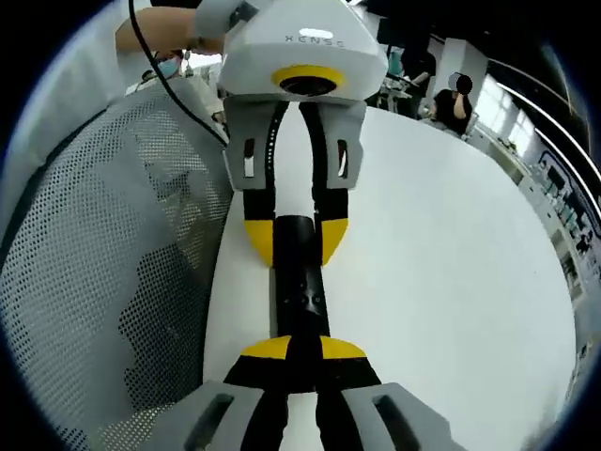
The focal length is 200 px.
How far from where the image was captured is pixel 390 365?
128mm

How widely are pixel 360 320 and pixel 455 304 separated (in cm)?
12.2

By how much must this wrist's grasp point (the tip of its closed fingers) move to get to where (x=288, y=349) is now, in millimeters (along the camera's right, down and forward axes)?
(-18, 0, -37)

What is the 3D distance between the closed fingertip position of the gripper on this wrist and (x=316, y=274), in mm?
45

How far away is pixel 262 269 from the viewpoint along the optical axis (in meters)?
0.173

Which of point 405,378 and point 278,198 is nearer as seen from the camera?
point 405,378

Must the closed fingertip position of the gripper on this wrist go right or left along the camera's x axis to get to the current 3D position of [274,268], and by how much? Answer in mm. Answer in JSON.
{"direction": "left", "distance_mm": 35}

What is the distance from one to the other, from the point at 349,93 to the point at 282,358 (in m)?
0.137

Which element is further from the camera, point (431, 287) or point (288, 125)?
point (288, 125)

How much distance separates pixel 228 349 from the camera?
129 mm

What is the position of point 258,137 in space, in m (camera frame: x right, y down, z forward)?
(-0.029, -0.068, 0.117)

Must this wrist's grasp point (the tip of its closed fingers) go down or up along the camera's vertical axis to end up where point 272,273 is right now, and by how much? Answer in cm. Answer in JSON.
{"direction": "up", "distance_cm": 2.6}

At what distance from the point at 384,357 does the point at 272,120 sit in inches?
7.77

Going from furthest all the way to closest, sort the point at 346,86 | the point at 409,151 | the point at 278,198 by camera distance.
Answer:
the point at 409,151 → the point at 278,198 → the point at 346,86

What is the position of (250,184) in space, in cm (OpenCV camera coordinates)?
(-3.6, -3.9, 13.3)

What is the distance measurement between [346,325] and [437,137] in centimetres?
69.3

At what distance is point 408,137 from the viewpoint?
0.422 meters

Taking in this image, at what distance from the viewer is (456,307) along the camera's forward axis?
16.0cm

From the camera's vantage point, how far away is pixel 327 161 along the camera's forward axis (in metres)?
0.130

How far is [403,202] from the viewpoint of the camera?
24.8 cm

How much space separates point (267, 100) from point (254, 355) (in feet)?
0.469

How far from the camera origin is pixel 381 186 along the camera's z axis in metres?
0.264

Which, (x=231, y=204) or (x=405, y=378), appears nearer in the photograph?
(x=405, y=378)

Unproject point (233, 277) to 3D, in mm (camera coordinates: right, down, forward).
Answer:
(-60, 33, 165)

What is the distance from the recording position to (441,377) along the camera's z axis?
0.117m

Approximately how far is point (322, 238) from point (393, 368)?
0.419 ft

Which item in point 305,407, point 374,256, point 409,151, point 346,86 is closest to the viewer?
point 346,86
